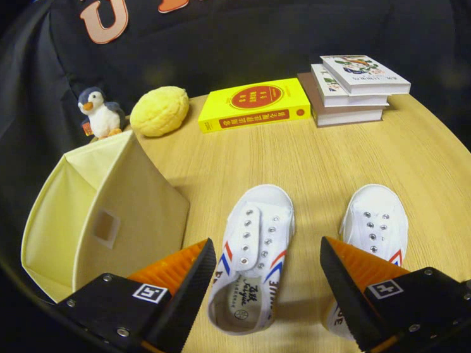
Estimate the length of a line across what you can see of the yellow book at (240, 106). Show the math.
Actual size ≈ 26.1 cm
Edges: (200, 112), (307, 97)
Apparent size = sqrt((307 - 200)^2 + (112 - 97)^2) = 108 px
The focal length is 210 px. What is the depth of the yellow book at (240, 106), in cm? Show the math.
Depth = focal length * actual size / apparent size = 210 * 26.1 / 108 = 50.8 cm
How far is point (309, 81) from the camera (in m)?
0.54
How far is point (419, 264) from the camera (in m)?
0.17
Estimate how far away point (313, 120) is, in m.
0.44
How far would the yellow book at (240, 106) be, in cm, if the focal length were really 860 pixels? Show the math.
Depth = focal length * actual size / apparent size = 860 * 26.1 / 108 = 207.8 cm
